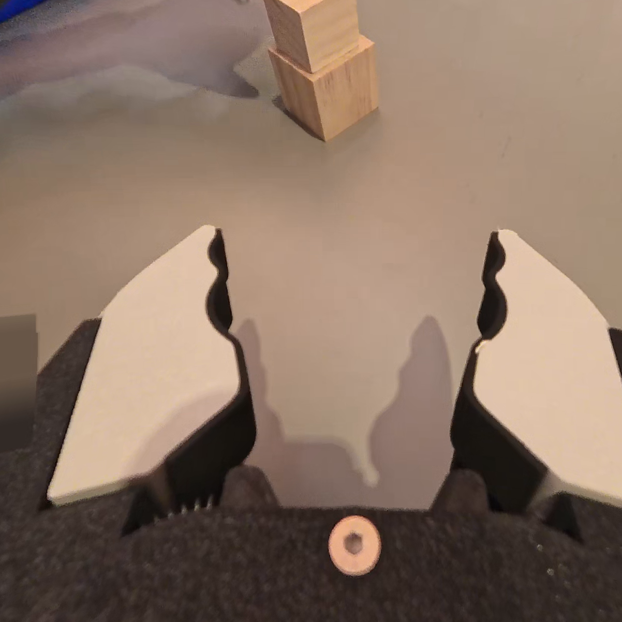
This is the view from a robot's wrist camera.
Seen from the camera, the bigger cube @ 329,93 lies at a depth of 9.8 inches.
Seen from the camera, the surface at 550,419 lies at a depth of 2.7 inches.
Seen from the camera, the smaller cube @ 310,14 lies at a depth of 8.2 inches.
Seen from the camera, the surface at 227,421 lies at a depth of 2.9 inches.
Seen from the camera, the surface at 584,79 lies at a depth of 10.2 inches.
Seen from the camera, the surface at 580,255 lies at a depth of 8.5 inches.
